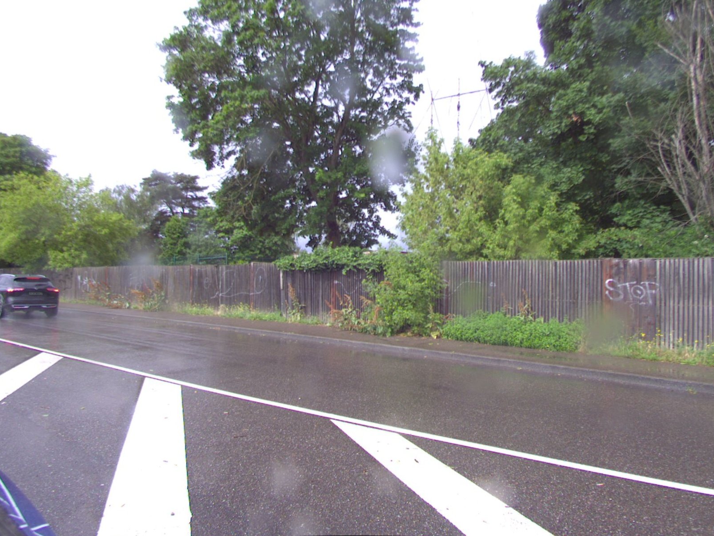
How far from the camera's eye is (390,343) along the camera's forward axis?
11903 millimetres

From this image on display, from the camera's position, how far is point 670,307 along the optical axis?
923cm

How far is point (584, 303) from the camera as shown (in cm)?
1030

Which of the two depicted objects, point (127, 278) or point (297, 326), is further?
point (127, 278)

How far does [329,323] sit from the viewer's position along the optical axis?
14.0m

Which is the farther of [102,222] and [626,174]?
[102,222]

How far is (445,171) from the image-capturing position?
47.5ft

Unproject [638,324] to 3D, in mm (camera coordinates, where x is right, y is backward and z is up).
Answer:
(6093, -9621, -1171)

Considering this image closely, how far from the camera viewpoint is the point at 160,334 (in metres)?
20.2

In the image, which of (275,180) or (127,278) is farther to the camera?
(275,180)

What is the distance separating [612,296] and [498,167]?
17.2 feet

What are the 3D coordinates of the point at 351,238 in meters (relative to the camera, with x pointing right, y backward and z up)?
(-0.33, -30.30, 1.92)

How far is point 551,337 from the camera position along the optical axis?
996 cm

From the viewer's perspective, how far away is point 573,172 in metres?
13.2

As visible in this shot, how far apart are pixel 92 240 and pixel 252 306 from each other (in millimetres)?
21312

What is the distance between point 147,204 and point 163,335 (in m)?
60.7

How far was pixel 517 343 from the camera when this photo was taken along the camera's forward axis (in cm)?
1033

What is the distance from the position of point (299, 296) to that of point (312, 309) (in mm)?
712

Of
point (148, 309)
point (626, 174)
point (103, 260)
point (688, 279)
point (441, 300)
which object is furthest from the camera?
point (103, 260)

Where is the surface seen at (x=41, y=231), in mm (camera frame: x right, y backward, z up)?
(-20874, -29431, 2327)

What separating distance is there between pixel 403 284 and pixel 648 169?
23.1 feet

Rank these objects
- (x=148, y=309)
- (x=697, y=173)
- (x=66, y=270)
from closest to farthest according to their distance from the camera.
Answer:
(x=697, y=173), (x=148, y=309), (x=66, y=270)

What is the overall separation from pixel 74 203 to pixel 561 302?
33617 mm
